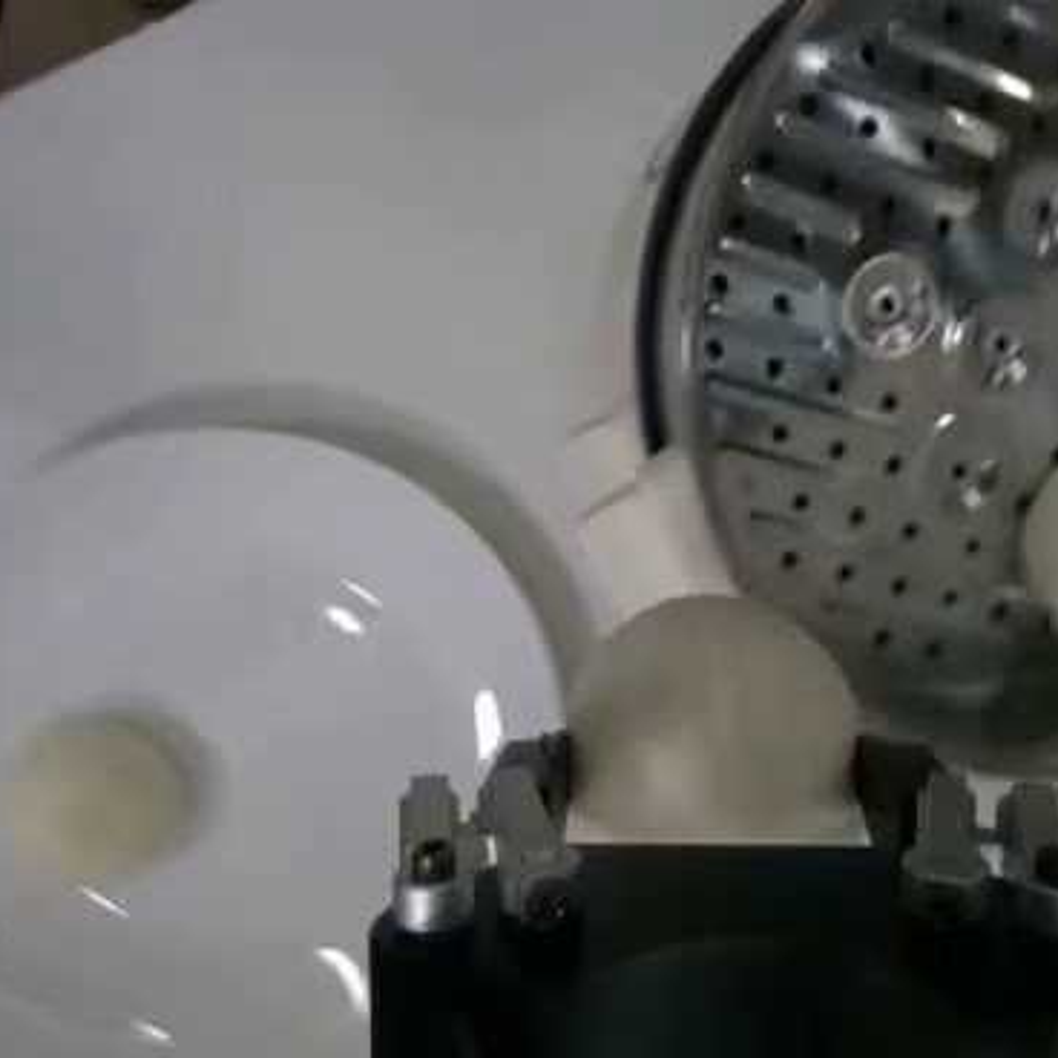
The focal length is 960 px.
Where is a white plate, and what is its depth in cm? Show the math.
Location: (219, 582)
Opposite edges: (32, 1003), (358, 457)
Size in the image = sqrt((358 - 32)^2 + (1003 - 457)^2) = 636 px
Physical size: about 32.2 cm
Distance = focal length * physical size / size in the image = 960 * 32.2 / 636 = 48.6 cm
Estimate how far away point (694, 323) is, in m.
0.337
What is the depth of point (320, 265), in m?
0.445
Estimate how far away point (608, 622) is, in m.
0.510
